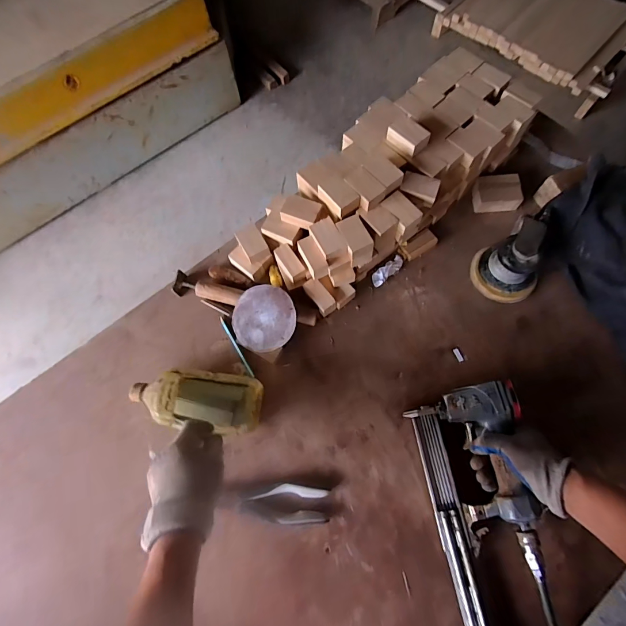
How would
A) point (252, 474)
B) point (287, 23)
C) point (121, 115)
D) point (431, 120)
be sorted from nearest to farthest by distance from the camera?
point (252, 474) < point (431, 120) < point (121, 115) < point (287, 23)

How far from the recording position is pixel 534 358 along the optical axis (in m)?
0.63

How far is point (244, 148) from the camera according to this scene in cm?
171.5

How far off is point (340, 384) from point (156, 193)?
1457mm

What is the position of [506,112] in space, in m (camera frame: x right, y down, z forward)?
(0.351, -0.364, 0.662)

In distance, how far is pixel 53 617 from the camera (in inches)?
20.83

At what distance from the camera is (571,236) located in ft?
2.11

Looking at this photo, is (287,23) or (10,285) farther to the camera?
(287,23)

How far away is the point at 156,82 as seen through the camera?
57.73 inches

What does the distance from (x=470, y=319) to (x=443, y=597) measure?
0.43 metres

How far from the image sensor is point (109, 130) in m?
1.49

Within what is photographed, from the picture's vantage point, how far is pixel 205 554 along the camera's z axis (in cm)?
54.9

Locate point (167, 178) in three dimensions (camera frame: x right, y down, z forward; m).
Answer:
(-0.671, -0.618, 1.676)

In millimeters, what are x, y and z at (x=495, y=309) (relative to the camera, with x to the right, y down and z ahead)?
(330, -7, 659)

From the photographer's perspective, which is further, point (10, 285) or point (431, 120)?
point (10, 285)

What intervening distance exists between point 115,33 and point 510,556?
1.84 meters

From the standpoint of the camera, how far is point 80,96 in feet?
4.47

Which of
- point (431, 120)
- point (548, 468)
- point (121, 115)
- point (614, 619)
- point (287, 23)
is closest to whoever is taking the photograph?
point (548, 468)

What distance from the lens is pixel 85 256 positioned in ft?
5.23

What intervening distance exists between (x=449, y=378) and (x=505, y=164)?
0.48 m

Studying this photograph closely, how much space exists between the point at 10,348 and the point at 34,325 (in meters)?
0.12

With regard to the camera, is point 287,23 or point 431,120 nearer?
point 431,120

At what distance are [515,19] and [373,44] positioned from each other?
2.158 feet
